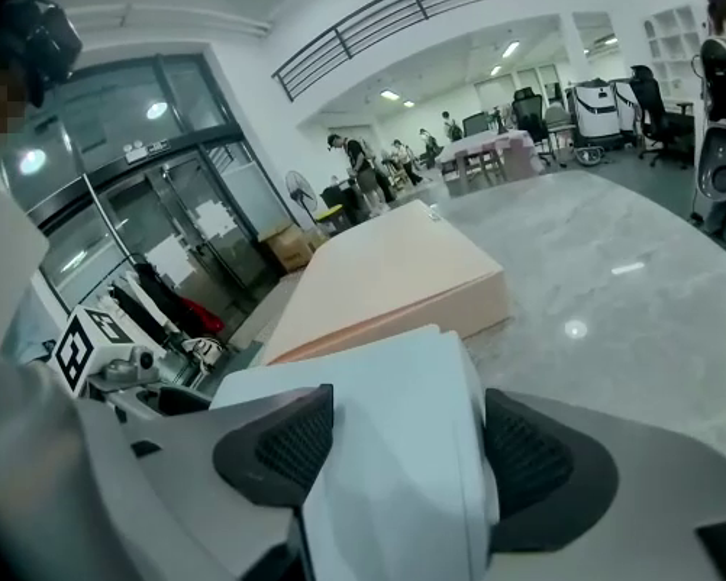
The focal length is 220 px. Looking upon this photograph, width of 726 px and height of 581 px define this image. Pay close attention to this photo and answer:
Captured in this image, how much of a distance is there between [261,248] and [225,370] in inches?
78.52

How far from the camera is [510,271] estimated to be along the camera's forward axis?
0.208 m

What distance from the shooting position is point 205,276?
2706 millimetres

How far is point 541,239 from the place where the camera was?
0.714 ft

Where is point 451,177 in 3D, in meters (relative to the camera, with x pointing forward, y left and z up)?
(3.816, -1.706, 2.293)

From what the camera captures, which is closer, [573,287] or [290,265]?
[573,287]

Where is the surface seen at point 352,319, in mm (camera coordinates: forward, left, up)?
(189, 9, -25)

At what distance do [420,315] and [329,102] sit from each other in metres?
4.934

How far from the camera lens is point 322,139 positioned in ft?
15.061

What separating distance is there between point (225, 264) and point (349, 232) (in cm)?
317.4

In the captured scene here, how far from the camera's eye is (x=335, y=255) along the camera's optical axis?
370 millimetres

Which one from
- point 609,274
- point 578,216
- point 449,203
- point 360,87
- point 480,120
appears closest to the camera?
point 609,274

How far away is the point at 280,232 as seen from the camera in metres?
3.223

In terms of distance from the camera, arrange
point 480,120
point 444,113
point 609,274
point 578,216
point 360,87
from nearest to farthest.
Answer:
point 609,274 → point 578,216 → point 480,120 → point 360,87 → point 444,113

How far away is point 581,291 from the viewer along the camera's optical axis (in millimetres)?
139

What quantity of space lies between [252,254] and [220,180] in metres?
1.236

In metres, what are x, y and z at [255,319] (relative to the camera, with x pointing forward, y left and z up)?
(2.860, 1.435, -0.384)

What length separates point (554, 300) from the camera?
0.499ft

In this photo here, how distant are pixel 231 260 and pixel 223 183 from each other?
3.917 feet

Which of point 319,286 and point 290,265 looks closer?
point 319,286

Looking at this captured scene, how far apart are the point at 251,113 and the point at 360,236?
4.536 meters

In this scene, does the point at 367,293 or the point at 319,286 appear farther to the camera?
the point at 319,286

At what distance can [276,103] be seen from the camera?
3.541 meters
